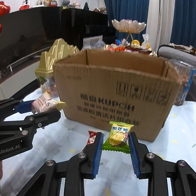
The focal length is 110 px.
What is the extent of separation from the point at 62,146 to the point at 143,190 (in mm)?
189

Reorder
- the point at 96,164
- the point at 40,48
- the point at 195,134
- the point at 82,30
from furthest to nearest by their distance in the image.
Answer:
the point at 82,30
the point at 40,48
the point at 195,134
the point at 96,164

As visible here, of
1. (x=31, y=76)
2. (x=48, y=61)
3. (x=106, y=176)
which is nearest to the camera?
(x=106, y=176)

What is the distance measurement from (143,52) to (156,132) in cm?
39.0

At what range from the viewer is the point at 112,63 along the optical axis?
0.29 m

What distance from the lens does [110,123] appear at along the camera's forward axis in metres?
0.13

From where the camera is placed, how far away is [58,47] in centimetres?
35.0

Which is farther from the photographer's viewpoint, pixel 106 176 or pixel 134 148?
pixel 106 176

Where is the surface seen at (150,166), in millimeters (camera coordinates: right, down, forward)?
(35, 49, 58)

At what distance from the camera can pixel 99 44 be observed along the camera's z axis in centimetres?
61.1

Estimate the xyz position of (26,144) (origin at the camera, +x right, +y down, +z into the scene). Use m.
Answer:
(-0.071, 0.041, 0.080)

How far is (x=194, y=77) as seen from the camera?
1.07m

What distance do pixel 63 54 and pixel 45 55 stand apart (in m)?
0.07

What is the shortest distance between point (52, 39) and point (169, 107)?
1.84 meters

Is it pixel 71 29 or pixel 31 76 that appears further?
pixel 71 29

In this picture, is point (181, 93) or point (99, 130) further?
point (181, 93)

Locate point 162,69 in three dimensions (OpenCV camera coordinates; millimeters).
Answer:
(163, -77, 238)

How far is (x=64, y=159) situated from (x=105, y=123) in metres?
0.12

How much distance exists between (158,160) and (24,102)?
19.0 cm

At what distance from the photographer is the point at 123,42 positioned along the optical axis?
2.836 ft

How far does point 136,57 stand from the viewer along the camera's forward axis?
25.3 centimetres

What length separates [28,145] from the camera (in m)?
0.08

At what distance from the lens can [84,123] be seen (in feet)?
0.86
